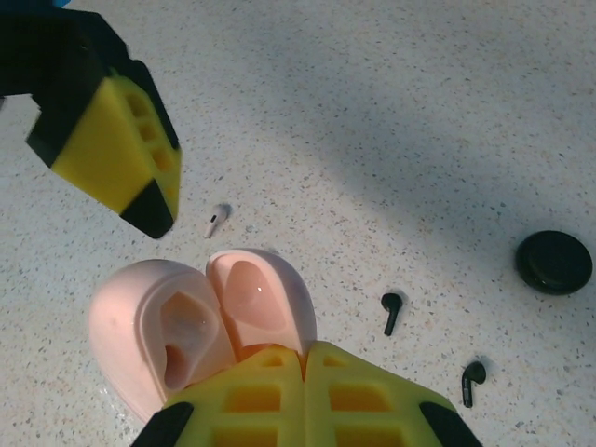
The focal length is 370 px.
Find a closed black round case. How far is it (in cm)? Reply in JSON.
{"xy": [554, 261], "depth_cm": 26.4}
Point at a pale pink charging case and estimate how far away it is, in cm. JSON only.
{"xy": [200, 325], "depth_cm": 8.7}
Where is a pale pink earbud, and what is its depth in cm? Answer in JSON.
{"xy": [217, 221], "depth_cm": 33.8}
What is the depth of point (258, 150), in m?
0.36
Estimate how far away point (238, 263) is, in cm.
8.6
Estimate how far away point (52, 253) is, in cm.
36.5
